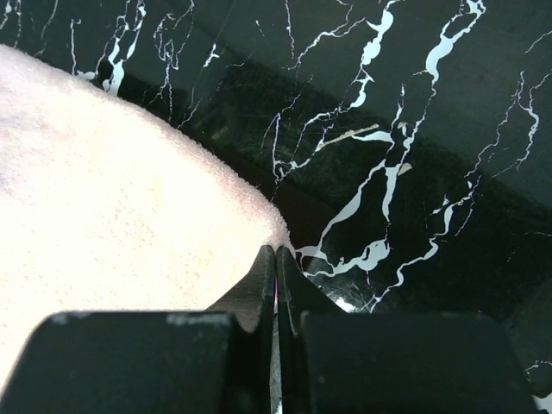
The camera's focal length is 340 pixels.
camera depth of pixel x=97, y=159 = 0.237m.
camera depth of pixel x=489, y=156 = 0.164m.
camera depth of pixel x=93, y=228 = 0.237m.
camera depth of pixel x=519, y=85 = 0.158m.
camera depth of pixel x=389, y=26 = 0.178m.
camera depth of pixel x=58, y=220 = 0.245m.
